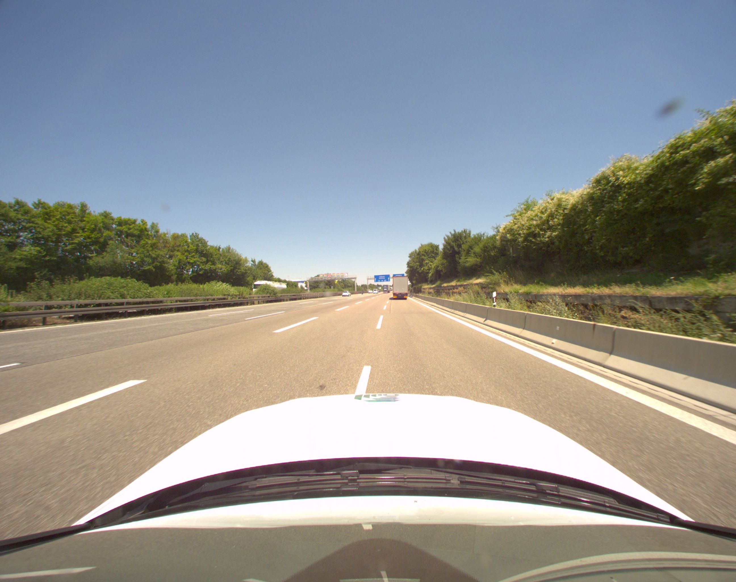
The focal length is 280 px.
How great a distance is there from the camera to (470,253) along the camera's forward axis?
25.0 m

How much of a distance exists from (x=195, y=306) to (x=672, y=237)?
30127 millimetres

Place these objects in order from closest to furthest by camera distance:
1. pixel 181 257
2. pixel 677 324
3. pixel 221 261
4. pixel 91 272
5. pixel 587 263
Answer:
pixel 677 324
pixel 587 263
pixel 91 272
pixel 181 257
pixel 221 261

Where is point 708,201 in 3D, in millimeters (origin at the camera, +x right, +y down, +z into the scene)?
(8203, -2129, 6740)

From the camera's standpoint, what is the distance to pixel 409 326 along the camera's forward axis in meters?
12.1

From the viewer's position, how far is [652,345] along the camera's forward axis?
4.65 meters

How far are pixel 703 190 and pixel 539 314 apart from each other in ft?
14.7

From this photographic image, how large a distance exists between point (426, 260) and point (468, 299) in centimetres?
3973

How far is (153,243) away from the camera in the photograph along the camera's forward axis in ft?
155

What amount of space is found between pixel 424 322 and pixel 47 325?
18378 mm

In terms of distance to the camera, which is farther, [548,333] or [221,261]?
[221,261]

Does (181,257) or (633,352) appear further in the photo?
(181,257)

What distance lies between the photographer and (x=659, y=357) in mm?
4506

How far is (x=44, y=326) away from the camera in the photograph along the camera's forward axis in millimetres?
12884

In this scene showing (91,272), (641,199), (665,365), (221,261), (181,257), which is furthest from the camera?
(221,261)

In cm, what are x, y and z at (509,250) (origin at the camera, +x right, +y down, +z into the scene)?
(845, -236, 1703)

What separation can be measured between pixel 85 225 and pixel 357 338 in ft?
165

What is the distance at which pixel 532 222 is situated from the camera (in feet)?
44.7

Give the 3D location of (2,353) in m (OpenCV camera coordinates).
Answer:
(-9.72, 1.66, 7.21)

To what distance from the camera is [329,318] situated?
16429 mm

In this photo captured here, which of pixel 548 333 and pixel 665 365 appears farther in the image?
pixel 548 333

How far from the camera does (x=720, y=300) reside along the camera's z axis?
4795 millimetres

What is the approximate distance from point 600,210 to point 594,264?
82.7 inches
